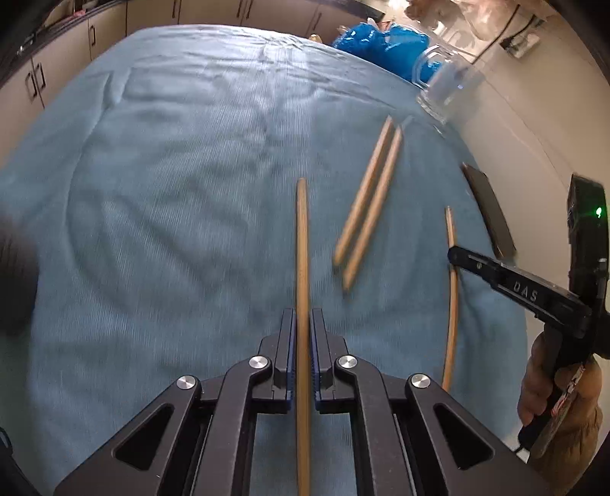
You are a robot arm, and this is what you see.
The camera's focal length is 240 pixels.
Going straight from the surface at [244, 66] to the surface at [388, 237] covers 10.3 in.
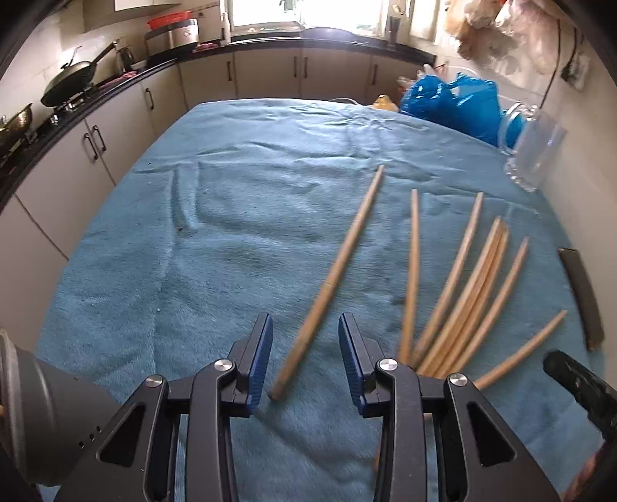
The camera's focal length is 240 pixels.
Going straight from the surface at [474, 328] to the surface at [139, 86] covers 53.5 in.
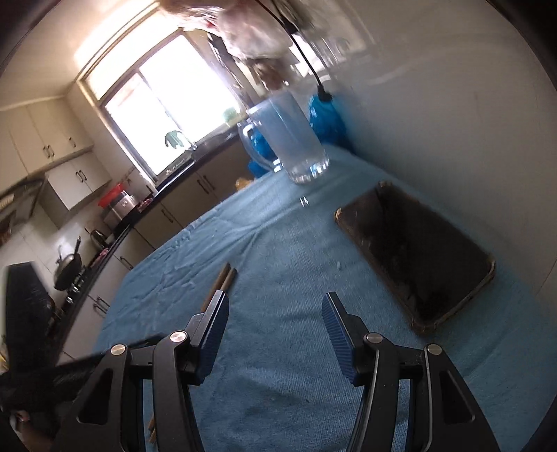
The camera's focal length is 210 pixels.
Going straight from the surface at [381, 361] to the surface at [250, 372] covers 5.1 in.
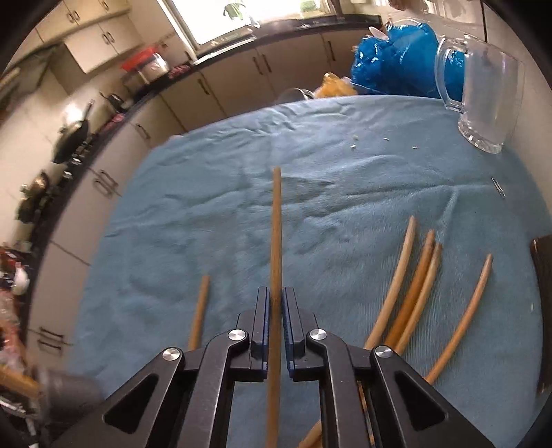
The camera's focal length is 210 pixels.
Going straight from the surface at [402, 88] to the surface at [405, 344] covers 21.3 in.
